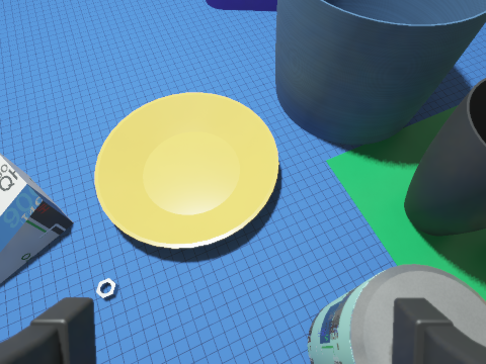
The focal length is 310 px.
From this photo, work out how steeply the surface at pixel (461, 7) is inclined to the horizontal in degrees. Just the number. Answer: 89
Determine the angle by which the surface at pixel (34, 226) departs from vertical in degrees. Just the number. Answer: 0
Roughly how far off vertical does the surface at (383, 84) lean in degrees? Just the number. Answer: 1
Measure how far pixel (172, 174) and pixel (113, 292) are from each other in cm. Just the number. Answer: 11.1
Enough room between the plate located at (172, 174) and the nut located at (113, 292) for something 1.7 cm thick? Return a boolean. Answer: True
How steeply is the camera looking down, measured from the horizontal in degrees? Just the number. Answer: 62
